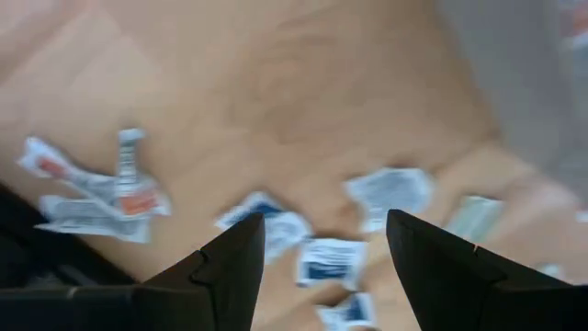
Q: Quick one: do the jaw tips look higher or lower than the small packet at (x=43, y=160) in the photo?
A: lower
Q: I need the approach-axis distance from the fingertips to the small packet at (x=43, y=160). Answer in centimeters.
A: ~6.1 centimeters
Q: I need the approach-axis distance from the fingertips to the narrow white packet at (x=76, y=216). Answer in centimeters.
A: ~5.9 centimeters
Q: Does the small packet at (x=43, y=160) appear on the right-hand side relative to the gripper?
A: no
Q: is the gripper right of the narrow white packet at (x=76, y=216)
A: yes
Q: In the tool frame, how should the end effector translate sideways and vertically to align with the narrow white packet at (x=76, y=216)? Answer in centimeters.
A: left: 14.2 centimeters and down: 3.2 centimeters
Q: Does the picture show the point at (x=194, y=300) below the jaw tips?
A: yes
